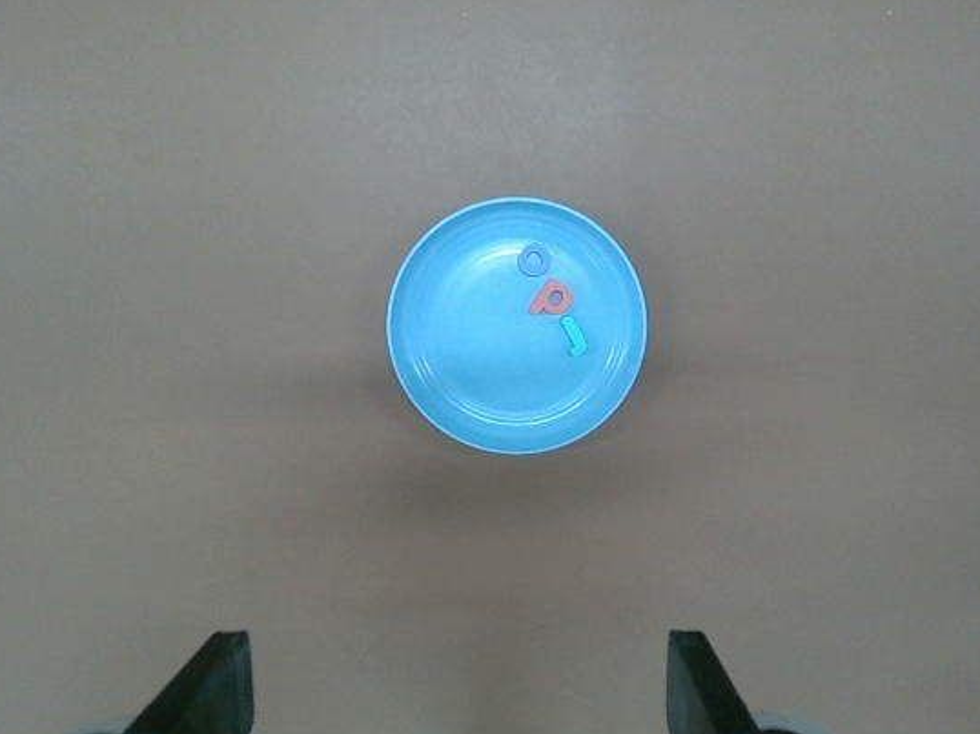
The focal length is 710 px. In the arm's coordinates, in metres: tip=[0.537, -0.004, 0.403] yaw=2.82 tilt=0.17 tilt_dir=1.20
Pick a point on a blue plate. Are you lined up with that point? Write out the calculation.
Blue plate: at (520, 306)
Going straight down, the gripper lands at: (497, 329)
Error right in the image ≈ 0.018 m
Error up in the image ≈ 0.016 m
Image right, in the arm's axes = (cos(yaw), sin(yaw)) = (cos(2.82), sin(2.82)) = (-0.949, 0.316)
Image up, in the arm's axes = (-sin(yaw), cos(yaw)) = (-0.316, -0.949)
Move = error right × image right + error up × image up = 0.018 × (-0.949, 0.316) + 0.016 × (-0.316, -0.949) = (-0.022, -0.009) m
Target = tip + move = (0.537, -0.004) + (-0.022, -0.009) = (0.515, -0.013) m
Distance to move = √((-0.022)² + (-0.009)²) = 0.024 m
Lined up (within 0.02 m)? 0.024 ≥ 0.02, so no
